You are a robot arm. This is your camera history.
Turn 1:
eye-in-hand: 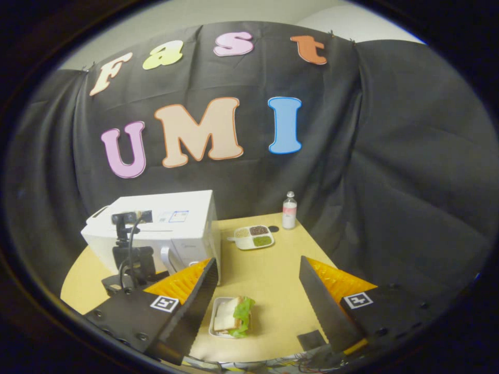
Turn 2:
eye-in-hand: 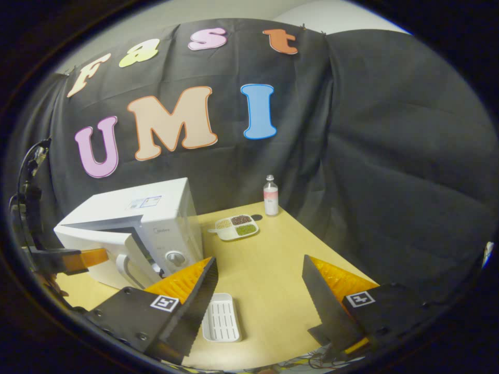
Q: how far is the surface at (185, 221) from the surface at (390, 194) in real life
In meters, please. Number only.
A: 0.792
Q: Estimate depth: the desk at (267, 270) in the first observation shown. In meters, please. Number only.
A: 0.498
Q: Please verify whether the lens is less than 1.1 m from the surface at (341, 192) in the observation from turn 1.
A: Yes
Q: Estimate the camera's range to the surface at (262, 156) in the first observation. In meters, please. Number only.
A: 0.747
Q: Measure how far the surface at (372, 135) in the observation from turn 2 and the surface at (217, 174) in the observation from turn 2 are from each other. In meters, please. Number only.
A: 0.749
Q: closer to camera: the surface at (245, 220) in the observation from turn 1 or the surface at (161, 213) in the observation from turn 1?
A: surface at (161, 213) in the observation from turn 1
